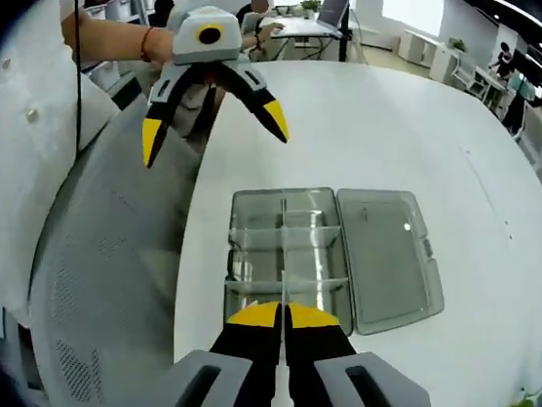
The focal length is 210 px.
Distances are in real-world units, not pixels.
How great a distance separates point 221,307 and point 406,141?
0.433 metres

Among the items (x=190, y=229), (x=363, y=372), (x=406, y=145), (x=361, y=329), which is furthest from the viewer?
(x=406, y=145)

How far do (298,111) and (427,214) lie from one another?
0.318 meters

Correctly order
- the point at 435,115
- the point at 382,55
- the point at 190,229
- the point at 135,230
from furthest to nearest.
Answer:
the point at 382,55 > the point at 435,115 > the point at 190,229 > the point at 135,230

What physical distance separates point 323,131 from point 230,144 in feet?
0.567

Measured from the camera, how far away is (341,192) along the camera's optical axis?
234 mm

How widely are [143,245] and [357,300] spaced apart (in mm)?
263

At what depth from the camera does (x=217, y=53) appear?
0.182 metres

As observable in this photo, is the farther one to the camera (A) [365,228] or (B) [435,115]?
(B) [435,115]

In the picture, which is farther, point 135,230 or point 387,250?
point 135,230

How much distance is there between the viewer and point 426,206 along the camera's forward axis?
0.254 metres

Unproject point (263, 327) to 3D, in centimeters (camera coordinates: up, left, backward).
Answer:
(-5.5, 0.4, -8.0)

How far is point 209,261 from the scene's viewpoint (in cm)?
24.3

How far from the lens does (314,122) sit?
0.379m

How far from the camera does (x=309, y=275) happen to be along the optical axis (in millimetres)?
221

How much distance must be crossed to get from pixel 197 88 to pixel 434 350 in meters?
1.170

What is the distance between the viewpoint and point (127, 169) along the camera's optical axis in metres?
0.228

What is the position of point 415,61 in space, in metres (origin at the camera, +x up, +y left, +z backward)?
(3.068, -2.960, -2.736)

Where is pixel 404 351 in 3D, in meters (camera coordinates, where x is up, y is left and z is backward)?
(-0.170, -0.151, -0.153)

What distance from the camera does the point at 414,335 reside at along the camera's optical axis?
0.530 feet

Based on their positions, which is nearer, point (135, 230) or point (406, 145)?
point (135, 230)

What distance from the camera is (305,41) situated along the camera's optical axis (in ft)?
9.100

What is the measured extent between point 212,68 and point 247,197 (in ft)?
0.553
